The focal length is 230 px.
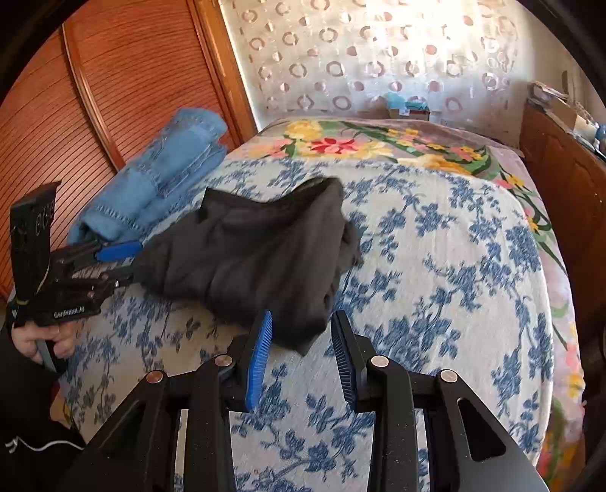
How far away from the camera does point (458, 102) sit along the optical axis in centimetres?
118.7

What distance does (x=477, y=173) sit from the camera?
2.162 feet

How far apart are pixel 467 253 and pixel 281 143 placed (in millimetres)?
1047

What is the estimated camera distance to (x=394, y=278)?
0.581 ft

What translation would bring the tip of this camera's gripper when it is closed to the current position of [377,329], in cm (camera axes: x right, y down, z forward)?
(5.2, 1.3, 2.4)

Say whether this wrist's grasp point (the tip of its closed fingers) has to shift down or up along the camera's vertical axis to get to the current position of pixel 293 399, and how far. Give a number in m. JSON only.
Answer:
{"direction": "down", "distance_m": 0.056}

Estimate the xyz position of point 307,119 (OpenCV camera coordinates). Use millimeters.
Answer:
(34, -798, 1186)

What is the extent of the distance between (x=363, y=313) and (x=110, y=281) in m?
0.212

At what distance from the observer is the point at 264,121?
79.57 inches

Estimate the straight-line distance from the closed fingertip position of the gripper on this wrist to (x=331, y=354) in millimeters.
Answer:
40

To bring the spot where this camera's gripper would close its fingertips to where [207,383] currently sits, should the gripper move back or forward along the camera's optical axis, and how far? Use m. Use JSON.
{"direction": "back", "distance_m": 0.064}

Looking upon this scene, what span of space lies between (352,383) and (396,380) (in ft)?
0.049

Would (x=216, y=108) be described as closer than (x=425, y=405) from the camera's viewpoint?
No

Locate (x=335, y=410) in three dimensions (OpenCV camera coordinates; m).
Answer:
(0.021, 0.095, 0.124)

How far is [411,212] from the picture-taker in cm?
21.8

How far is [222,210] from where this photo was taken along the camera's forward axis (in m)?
0.239

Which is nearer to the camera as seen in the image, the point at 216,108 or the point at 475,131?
the point at 216,108

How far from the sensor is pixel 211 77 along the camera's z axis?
2.956ft

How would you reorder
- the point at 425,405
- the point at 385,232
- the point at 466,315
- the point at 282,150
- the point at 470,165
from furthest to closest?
the point at 282,150 → the point at 470,165 → the point at 385,232 → the point at 466,315 → the point at 425,405

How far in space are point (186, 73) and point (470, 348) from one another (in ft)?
4.374

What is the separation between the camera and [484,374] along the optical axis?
11.0cm

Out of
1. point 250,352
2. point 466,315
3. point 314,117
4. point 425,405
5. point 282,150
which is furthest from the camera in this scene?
point 314,117

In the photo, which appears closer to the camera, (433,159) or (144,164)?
(144,164)

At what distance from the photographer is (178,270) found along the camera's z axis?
0.188m

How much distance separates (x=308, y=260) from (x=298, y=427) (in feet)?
0.368

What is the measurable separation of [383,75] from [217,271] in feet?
6.405

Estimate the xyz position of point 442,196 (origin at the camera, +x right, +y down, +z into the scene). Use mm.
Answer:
(160, -71, 226)
